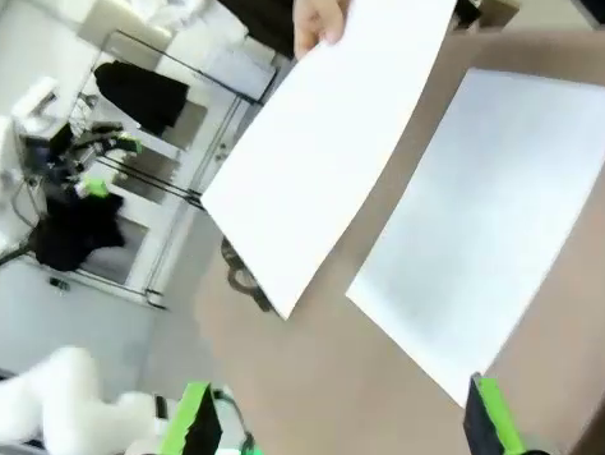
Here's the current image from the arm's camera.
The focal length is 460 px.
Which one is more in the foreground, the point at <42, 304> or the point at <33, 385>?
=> The point at <33, 385>
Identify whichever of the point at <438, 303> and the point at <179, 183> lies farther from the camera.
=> The point at <179, 183>
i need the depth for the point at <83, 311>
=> 445 cm
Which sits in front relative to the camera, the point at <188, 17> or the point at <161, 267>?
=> The point at <188, 17>
